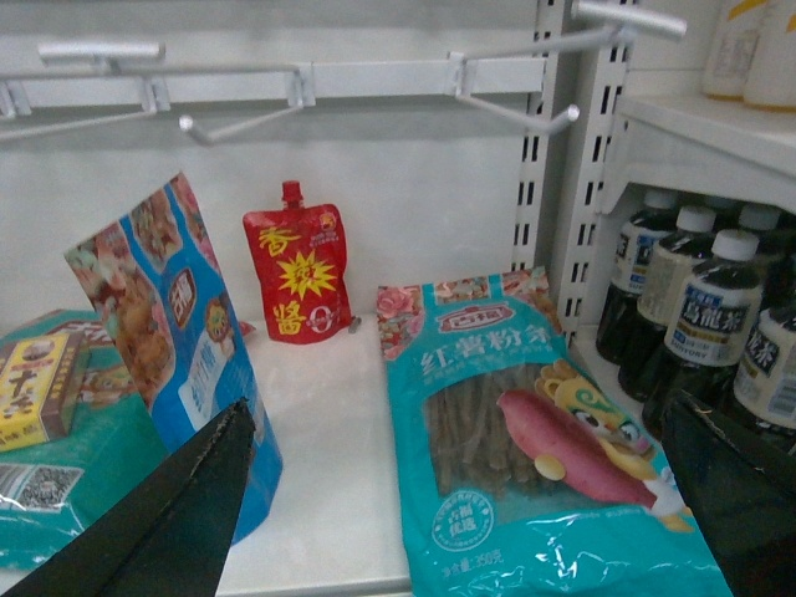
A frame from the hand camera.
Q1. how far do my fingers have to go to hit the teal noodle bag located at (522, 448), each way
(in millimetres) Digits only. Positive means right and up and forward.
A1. 72, -191, 177

